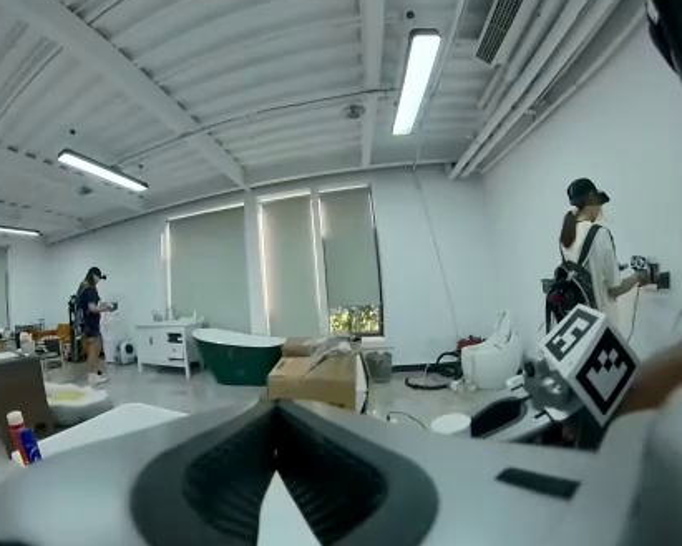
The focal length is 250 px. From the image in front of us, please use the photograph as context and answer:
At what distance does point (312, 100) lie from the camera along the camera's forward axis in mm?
2095

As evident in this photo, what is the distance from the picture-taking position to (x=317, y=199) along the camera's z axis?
3597 millimetres

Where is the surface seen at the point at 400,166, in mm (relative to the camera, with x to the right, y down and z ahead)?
(891, -1498, 3523)

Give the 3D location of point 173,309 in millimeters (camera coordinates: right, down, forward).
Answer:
(-2763, 620, 3515)

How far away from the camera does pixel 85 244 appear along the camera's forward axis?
11.354ft

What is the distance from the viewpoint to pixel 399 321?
3.43 m

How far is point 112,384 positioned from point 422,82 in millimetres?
4705

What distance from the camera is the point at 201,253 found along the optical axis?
3573 millimetres

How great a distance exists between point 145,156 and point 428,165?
3766 mm

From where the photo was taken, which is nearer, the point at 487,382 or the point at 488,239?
the point at 487,382

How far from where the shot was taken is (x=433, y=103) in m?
2.33

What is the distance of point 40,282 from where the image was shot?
2952mm

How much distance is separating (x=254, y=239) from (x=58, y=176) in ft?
9.23

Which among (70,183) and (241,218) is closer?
(70,183)

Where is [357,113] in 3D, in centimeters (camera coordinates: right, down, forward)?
(18.6, -128.0, 188.1)

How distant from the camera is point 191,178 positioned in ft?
10.10

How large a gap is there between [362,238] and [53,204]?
5.09 metres

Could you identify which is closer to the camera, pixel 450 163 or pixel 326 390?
pixel 326 390

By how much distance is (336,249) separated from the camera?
3.58 m

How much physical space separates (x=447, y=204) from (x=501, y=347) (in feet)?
6.37

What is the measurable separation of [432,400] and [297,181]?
3.28 metres
